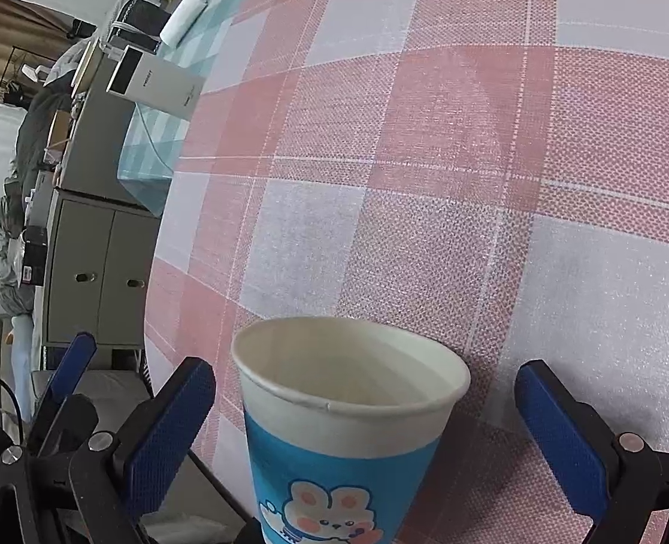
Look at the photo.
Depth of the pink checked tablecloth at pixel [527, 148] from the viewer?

around 0.118 meters

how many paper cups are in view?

There is one paper cup.

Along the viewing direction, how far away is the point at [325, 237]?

around 0.178 meters

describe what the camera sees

A gripper's blue-padded fingers are on either side of a paper cup with a cartoon bunny on it, over a pink and white checked cloth, with grey cabinets and clutter in the background at left.

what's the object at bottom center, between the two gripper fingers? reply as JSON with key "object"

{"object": "paper cup"}

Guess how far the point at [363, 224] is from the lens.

around 0.164 meters

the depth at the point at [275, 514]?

around 0.099 meters

